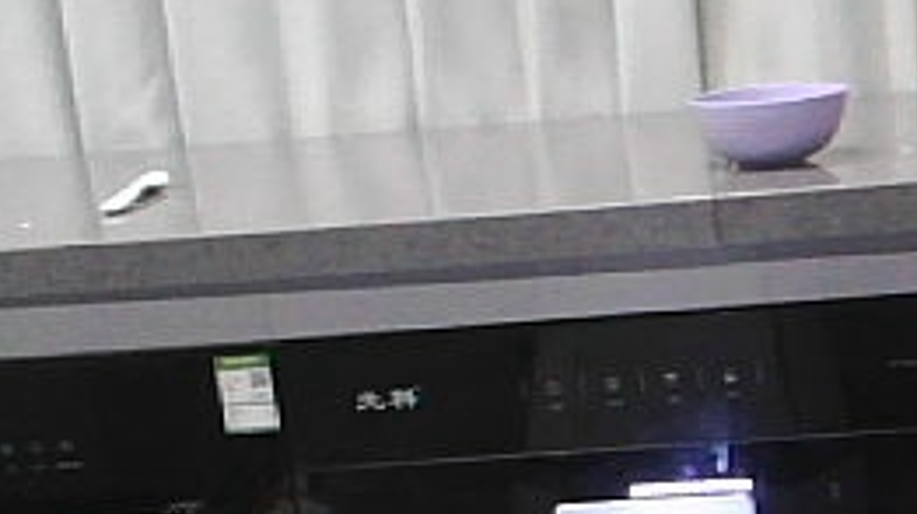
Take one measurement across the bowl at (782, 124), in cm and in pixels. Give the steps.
Real size ≈ 11.0 cm
Edge pixels: (703, 130), (839, 120)
Size in pixels = √((839 − 703)² + (130 − 120)²) = 136 px
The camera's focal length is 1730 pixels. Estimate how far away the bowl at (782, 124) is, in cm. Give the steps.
Distance = focal length × real size ÷ size in pixels = 1730 × 11.0 ÷ 136 = 139.9 cm
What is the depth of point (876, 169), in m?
1.37
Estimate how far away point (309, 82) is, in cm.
195.6
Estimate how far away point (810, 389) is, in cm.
136.1
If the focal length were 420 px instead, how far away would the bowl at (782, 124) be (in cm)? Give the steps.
Distance = focal length × real size ÷ size in pixels = 420 × 11.0 ÷ 136 = 34.0 cm
